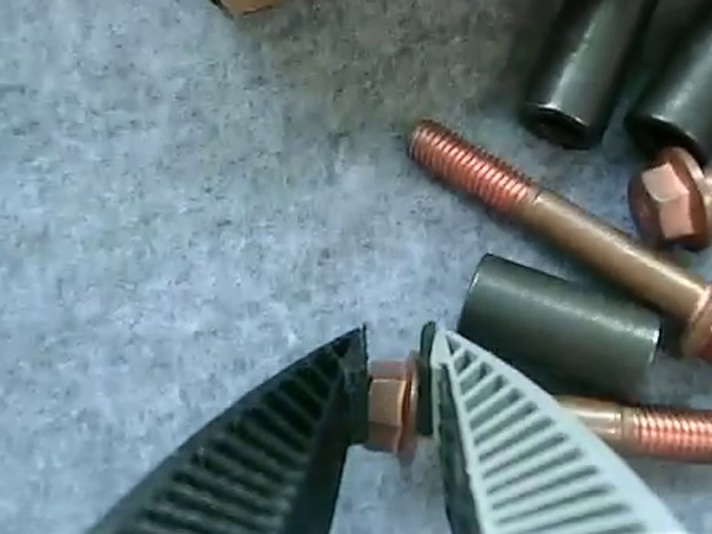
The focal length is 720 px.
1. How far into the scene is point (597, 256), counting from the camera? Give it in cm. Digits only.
14.0
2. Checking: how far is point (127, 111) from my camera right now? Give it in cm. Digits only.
18.3
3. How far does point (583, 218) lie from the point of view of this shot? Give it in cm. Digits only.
14.1
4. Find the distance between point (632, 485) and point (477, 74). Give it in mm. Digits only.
102
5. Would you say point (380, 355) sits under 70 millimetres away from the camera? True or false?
False
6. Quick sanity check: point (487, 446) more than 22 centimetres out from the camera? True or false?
False
